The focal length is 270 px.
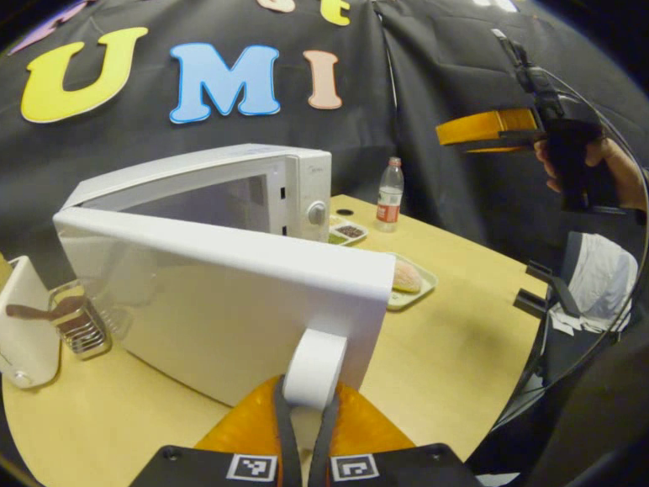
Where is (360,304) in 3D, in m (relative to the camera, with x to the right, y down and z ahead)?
(0.016, 0.031, 0.115)

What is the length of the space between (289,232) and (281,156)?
6.56 inches

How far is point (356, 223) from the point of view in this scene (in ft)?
2.734

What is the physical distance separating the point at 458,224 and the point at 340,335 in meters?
1.206

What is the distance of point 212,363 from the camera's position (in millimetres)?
191

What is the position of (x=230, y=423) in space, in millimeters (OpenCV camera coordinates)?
(-37, 83, 81)

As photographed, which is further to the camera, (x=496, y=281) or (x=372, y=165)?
(x=372, y=165)

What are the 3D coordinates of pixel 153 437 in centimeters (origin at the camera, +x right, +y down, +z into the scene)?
(-21.0, 27.2, 19.6)

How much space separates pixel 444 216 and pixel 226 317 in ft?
3.824

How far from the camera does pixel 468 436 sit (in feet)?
0.731

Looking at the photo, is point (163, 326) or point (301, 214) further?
point (301, 214)

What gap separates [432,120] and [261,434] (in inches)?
48.22

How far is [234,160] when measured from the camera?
368mm

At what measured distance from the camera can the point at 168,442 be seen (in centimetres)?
19.7

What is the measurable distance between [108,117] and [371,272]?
0.732 meters

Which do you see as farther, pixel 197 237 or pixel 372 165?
pixel 372 165

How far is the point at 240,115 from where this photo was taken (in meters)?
0.704

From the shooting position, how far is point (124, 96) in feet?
1.423

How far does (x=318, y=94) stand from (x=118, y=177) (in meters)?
0.811

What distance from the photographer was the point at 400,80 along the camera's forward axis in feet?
3.185

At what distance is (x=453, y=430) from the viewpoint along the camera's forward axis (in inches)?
9.35

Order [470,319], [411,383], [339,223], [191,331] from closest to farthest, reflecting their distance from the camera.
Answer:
[191,331] < [411,383] < [470,319] < [339,223]

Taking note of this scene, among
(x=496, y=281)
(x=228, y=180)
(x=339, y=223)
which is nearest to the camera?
(x=228, y=180)
